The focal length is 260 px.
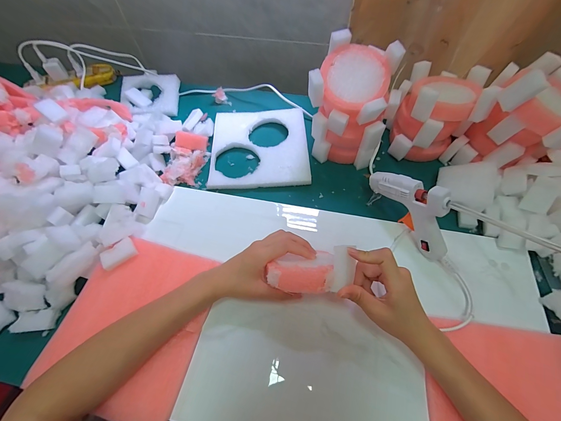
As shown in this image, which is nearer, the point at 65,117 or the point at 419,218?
the point at 419,218

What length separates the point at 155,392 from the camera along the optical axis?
28.9cm

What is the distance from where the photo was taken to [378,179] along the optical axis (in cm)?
38.3

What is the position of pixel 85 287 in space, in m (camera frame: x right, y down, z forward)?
(-0.262, 0.103, 0.347)

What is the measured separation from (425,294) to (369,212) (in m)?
0.14

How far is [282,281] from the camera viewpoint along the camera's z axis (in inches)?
11.15

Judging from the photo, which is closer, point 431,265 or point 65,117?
point 431,265

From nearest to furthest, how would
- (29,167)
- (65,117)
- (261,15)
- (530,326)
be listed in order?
(530,326)
(29,167)
(65,117)
(261,15)

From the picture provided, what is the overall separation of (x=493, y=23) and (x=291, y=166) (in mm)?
405

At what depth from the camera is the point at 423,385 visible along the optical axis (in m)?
0.29

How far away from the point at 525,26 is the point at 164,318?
0.69 meters

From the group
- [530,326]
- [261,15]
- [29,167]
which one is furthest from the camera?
[261,15]

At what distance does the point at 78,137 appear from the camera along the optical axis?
0.41 meters

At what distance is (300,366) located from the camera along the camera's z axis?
12.40 inches

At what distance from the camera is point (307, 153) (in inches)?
18.33

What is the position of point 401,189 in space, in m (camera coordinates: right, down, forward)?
(0.161, -0.028, 0.345)

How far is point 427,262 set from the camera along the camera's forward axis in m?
0.37

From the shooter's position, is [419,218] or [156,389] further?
[419,218]

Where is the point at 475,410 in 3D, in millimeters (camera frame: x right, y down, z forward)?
(179, 183, 238)

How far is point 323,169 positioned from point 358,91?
0.460 feet

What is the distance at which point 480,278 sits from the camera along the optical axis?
1.152 ft

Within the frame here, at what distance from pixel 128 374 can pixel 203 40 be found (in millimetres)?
715

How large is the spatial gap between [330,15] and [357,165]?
0.38 metres
